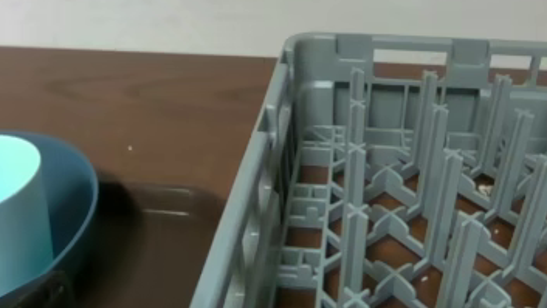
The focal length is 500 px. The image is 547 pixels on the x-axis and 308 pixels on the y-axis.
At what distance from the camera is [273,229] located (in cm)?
29.6

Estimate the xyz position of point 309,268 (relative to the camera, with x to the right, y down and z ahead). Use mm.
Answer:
(22, 69, 306)

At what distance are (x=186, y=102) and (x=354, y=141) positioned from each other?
207 mm

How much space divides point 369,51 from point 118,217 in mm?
228

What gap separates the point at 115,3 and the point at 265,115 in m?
0.395

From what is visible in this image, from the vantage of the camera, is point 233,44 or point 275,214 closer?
point 275,214

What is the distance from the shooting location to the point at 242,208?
0.227 m

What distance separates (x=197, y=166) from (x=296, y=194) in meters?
0.101

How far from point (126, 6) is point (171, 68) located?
0.097 meters

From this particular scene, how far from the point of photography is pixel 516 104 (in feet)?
1.272

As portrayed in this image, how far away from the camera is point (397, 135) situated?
41.9 centimetres

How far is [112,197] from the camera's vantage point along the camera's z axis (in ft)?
1.277

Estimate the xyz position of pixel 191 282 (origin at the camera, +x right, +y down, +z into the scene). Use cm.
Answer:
(-5.0, 8.0, 32.1)

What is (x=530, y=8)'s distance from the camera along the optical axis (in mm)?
531

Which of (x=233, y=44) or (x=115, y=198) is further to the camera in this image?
(x=233, y=44)

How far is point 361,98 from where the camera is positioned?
402mm

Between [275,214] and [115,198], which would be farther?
[115,198]

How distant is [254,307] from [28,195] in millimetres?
123

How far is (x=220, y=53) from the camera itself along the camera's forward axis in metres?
0.621

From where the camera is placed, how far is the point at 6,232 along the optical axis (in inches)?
9.93

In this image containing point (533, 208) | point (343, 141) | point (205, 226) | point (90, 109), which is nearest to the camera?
point (533, 208)

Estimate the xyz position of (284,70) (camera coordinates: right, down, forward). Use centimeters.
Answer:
(0.8, -5.8, 34.5)

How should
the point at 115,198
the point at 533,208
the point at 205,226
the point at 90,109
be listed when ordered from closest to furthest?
the point at 533,208 < the point at 205,226 < the point at 115,198 < the point at 90,109
